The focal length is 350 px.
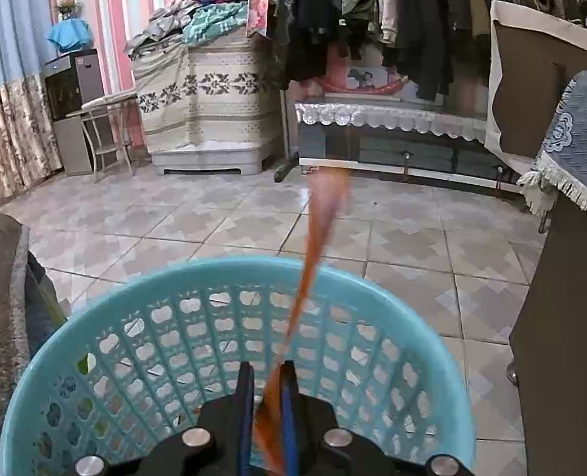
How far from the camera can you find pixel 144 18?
1.991 meters

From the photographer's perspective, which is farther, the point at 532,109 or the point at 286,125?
the point at 286,125

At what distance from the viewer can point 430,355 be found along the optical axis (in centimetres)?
17.1

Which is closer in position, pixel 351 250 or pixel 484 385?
pixel 484 385

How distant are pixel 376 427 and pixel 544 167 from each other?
520 mm

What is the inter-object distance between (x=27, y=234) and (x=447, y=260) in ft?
3.910

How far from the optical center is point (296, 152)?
6.833 feet

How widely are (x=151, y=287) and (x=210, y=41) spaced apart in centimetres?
173.7

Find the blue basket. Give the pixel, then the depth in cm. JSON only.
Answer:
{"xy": [173, 316], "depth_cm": 24.4}

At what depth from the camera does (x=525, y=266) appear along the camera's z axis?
110.2cm

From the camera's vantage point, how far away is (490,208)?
5.022 ft

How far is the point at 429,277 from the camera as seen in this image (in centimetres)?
105.1

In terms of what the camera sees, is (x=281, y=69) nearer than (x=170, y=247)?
No

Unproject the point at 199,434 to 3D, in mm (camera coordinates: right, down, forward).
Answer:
(-22, 46, 70)

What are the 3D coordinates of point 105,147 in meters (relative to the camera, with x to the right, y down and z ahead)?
(-1.413, -0.734, 2.333)

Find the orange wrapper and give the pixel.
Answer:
(308, 271)

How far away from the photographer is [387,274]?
1.077 m

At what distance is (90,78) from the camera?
217.1 cm

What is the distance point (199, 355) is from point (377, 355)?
0.468ft
